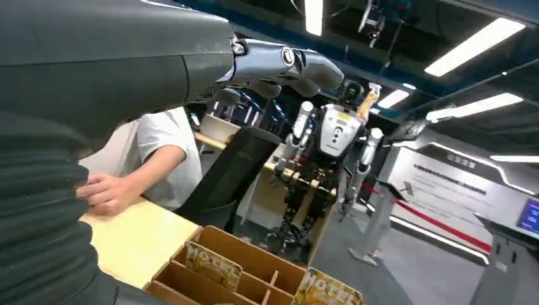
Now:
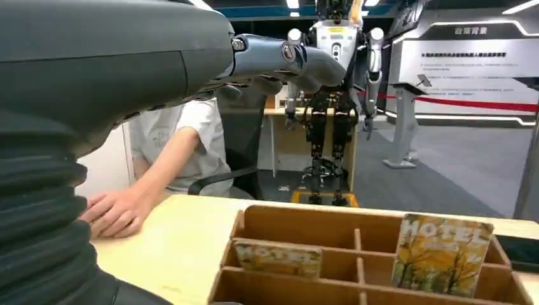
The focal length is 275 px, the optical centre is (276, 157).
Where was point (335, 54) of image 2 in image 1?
[336, 136]
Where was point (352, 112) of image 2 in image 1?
[333, 191]
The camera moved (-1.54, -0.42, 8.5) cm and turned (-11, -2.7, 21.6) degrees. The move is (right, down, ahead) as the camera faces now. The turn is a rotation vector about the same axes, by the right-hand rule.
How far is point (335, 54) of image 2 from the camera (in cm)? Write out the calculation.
Same point in image 1: (336, 136)
Lens distortion: small
With the camera's turn undone = (336, 136) rotated by (11, 2.7, -21.6) degrees = (329, 58)
Shift in x = 329 - 335 = -6 px, too small to triangulate
Depth ≈ 179.5 cm
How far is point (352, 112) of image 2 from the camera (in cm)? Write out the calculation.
Same point in image 1: (333, 191)
Lens distortion: small
With the camera's turn undone = (333, 191) rotated by (11, 2.7, -21.6) degrees = (345, 113)
Shift in x = 345 - 352 = -7 px, too small to triangulate
Depth ≈ 205.1 cm
